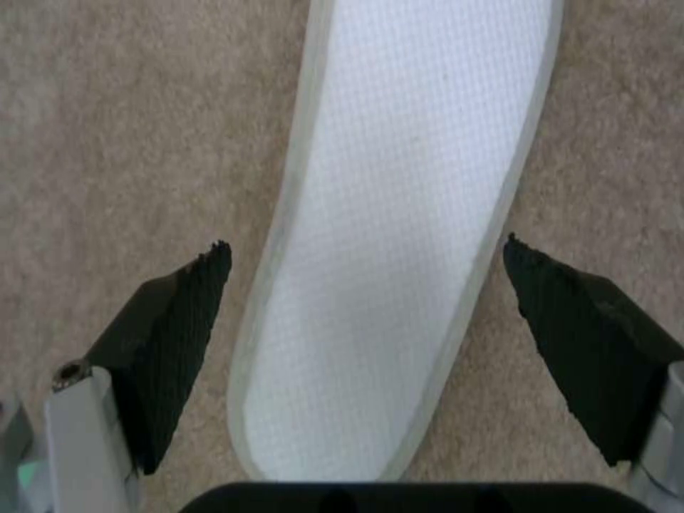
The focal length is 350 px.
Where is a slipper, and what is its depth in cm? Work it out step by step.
Pixel: (399, 235)
Edge pixels: (276, 210), (491, 257)
Span in the image = sqrt((491 - 276)^2 + (257 - 210)^2) = 220 px
True span ≈ 9.2 cm
Depth = focal length * true span / span in the image = 350 * 9.2 / 220 = 14.6 cm
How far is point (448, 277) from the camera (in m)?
0.14
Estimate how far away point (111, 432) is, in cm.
6.5
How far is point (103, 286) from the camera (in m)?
0.18
